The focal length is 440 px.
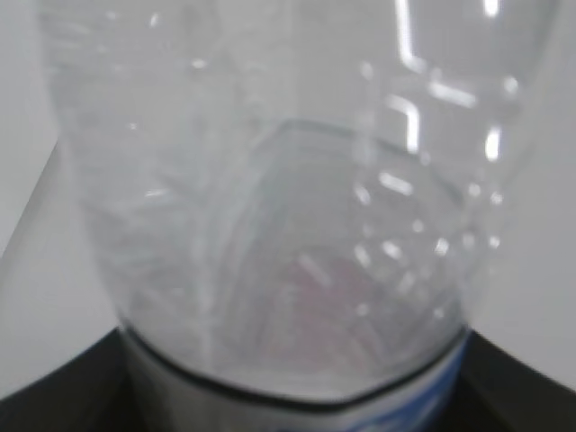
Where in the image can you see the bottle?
[289,224]

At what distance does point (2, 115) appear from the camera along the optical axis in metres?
0.203

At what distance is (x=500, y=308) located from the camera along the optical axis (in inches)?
7.44
